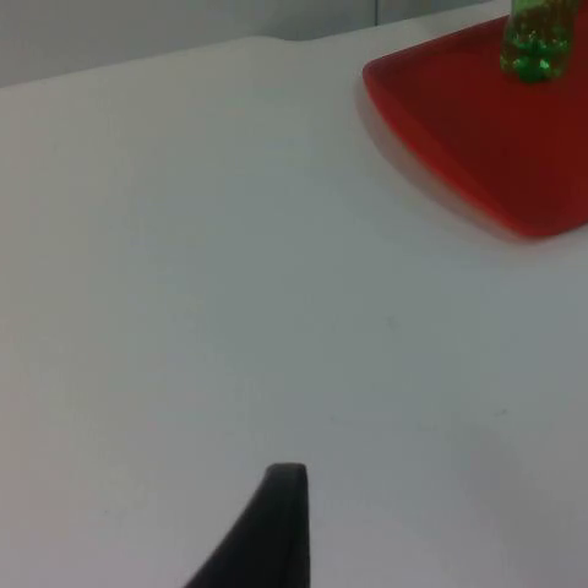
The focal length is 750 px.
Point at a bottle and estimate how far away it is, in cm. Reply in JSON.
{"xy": [539, 27], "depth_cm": 63.8}
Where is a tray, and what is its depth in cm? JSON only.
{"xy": [550, 156], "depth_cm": 60.7}
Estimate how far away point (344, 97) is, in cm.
67.5
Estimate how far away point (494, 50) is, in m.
0.708
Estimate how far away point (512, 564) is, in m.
0.397
